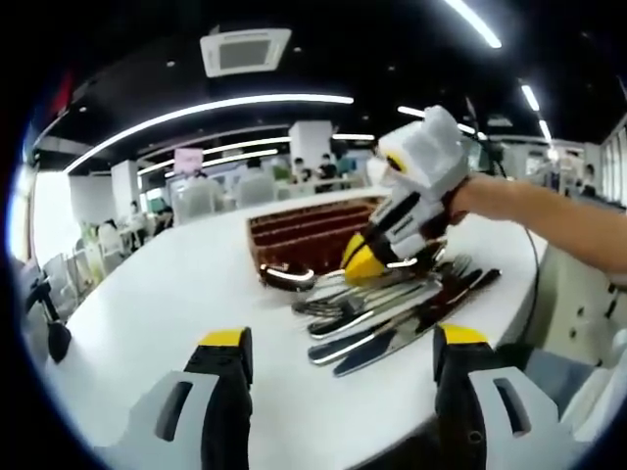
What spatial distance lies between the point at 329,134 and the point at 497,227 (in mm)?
3797

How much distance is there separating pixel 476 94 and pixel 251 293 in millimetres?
4599

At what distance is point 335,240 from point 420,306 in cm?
13.1

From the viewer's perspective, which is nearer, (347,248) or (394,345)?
(394,345)

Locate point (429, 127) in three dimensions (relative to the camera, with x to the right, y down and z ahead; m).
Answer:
(0.087, -0.100, 0.148)

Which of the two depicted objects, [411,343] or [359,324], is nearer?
[411,343]

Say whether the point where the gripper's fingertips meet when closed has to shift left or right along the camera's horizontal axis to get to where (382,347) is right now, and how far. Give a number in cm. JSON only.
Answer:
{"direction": "right", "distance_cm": 4.0}

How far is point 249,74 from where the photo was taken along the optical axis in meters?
2.052

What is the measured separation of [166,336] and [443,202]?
31.4 centimetres

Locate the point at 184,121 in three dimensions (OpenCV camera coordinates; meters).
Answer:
(-2.699, -2.205, 2.645)

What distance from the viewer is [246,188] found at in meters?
1.957

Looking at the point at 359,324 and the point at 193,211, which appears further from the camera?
the point at 193,211

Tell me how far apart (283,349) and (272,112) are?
13.624 feet

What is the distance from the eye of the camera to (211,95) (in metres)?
2.203

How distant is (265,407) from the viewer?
0.300 feet

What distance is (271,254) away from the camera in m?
0.229

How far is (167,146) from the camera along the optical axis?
9.195ft

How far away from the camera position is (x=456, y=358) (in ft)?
0.226

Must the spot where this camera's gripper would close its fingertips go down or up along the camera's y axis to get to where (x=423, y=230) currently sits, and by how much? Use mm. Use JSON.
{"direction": "up", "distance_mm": 61}

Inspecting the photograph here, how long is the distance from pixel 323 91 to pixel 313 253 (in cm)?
365.7

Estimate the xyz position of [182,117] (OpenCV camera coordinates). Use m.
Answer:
(-2.591, -2.174, 2.443)

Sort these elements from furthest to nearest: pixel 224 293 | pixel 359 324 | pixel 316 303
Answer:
pixel 224 293 > pixel 316 303 > pixel 359 324

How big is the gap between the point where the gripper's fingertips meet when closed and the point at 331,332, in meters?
0.040

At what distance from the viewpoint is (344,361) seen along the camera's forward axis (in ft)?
0.413

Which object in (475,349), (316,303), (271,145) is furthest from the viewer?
(271,145)

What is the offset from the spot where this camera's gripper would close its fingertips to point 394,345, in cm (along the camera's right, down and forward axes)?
(4.9, 2.5, 0.9)

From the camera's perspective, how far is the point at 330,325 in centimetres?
16.5
